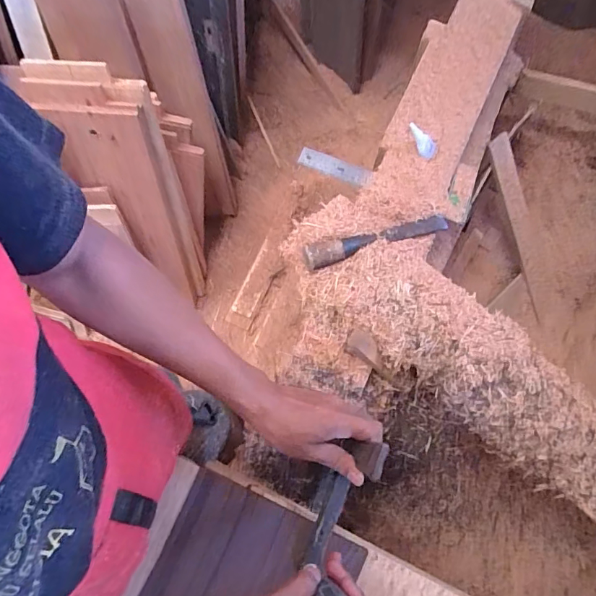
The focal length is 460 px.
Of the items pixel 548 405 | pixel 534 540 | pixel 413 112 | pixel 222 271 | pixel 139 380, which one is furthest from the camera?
pixel 222 271

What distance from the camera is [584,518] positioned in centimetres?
123.7

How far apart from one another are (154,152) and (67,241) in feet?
2.63

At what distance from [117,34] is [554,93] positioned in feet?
3.66

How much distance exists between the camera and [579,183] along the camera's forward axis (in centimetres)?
136.1

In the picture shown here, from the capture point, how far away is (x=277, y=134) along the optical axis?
5.562 feet

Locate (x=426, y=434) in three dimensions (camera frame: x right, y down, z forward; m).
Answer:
(0.225, 0.238, 0.781)

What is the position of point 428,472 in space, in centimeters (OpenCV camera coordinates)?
(23.1, 30.7, 79.0)

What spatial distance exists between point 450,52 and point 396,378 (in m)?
0.68

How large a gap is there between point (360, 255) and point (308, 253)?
0.09m

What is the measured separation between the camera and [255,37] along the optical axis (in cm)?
173.0

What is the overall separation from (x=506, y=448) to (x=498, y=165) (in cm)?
67.2

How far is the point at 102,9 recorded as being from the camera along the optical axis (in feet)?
3.47

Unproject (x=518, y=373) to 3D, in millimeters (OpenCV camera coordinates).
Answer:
(338, 116, 684)

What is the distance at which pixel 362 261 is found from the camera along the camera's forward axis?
0.77m

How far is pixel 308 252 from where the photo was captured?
74.6 centimetres

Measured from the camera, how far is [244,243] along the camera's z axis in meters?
1.59

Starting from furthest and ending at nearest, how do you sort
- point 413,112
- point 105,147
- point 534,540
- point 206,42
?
1. point 206,42
2. point 534,540
3. point 105,147
4. point 413,112

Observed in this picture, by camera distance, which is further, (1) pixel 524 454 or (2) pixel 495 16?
(2) pixel 495 16

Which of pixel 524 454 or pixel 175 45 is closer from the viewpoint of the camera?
pixel 524 454

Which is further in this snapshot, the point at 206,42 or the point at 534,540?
the point at 206,42

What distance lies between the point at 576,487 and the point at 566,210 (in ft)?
3.27

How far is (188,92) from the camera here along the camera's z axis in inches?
51.07
